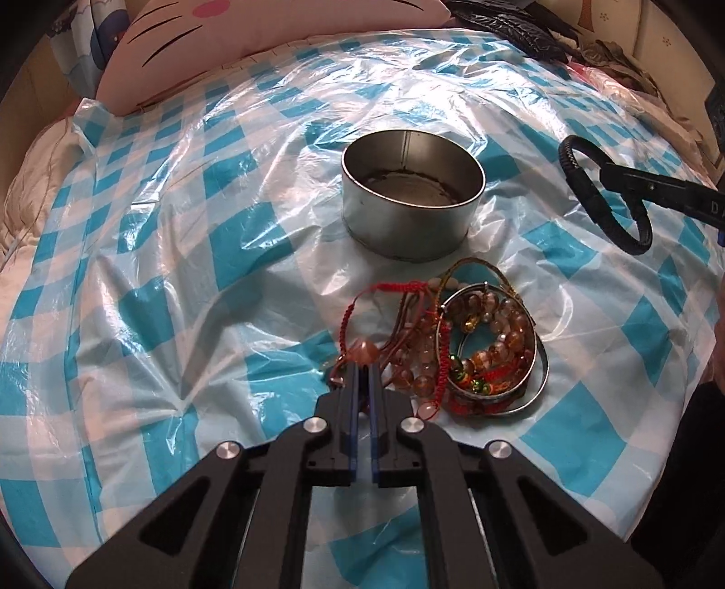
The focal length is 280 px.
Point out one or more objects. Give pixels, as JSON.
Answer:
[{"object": "red cord bracelet", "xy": [357, 312]}]

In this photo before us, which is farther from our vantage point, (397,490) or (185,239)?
(185,239)

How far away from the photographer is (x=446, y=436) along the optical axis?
0.234ft

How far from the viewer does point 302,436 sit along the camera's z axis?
0.236ft

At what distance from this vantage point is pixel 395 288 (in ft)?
0.538

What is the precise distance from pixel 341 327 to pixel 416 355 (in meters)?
0.044

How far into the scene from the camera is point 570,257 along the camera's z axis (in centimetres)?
17.1

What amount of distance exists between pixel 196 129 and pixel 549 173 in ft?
1.602

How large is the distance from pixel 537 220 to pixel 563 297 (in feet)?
0.266

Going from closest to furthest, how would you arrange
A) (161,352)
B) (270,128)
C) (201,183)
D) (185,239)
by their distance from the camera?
(161,352), (185,239), (201,183), (270,128)

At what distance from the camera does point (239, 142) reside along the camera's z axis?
26.2 cm

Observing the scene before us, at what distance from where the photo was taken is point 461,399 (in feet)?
0.414

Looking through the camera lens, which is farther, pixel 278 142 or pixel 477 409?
pixel 278 142

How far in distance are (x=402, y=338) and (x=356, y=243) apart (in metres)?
0.075

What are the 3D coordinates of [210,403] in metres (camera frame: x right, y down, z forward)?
(-0.092, 0.060, 0.141)

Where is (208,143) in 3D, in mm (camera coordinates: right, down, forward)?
(-205, -211, 282)

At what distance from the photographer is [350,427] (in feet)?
0.262

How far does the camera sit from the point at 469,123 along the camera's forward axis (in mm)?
239
